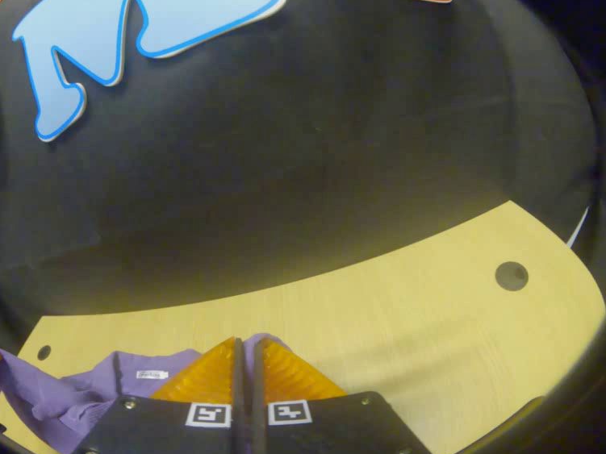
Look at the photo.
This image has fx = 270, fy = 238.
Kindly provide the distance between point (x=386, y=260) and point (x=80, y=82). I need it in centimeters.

46.8 centimeters.

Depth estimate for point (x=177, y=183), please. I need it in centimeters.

25.2 centimeters.

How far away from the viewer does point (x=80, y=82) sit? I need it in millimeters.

161 millimeters.

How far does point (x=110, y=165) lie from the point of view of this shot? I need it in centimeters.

22.6 centimeters.

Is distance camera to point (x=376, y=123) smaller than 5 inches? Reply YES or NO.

NO.

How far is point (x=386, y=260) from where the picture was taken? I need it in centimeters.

35.0 centimeters.

